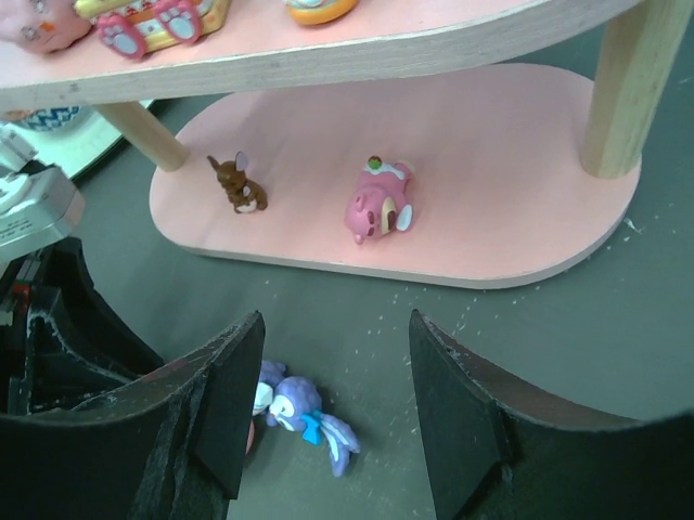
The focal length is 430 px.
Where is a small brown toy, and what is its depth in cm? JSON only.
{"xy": [241, 184], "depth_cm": 31.7}
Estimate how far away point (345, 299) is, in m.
0.31
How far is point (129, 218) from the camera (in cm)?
43.7
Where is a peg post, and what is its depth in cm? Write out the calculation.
Location: (624, 87)
Edges: (596, 71), (662, 94)
Size in the image = √((662 - 596)² + (94 - 71)²) = 70 px
Physical size ≈ 3.2 cm
Depth = focal length × physical size / size in the image = 430 × 3.2 / 70 = 19.7 cm
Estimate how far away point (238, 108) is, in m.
0.41
